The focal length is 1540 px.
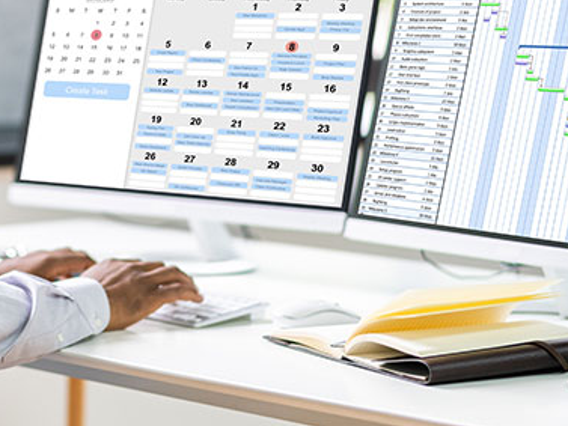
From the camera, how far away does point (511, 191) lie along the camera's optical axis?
1.83 m

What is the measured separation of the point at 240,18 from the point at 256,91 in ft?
0.34

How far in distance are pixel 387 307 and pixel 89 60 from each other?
2.38 ft

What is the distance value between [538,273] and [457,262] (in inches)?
10.5

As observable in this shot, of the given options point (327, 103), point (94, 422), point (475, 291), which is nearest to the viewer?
point (475, 291)

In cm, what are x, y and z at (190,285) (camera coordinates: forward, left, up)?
(183, 11, -9)

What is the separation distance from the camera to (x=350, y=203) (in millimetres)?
2004

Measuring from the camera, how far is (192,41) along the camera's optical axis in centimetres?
210

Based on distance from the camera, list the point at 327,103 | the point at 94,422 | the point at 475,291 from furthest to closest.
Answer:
the point at 94,422
the point at 327,103
the point at 475,291

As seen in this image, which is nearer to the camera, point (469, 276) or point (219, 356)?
point (219, 356)

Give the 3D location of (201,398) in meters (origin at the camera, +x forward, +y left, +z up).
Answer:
(1.61, 0.09, -0.19)

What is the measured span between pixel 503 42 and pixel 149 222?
1.20 m

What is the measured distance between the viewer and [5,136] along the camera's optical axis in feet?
9.97

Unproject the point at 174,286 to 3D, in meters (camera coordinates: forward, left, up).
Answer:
(1.82, 0.13, -0.09)

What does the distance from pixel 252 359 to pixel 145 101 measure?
587 mm

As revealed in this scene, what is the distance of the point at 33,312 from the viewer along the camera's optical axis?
1.56 metres

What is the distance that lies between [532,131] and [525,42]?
111 mm

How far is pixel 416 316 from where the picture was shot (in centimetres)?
162

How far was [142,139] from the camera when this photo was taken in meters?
2.12

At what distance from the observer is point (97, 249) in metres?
2.33

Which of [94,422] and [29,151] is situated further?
[94,422]

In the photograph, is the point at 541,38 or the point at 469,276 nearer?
the point at 541,38

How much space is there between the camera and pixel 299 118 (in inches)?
79.7
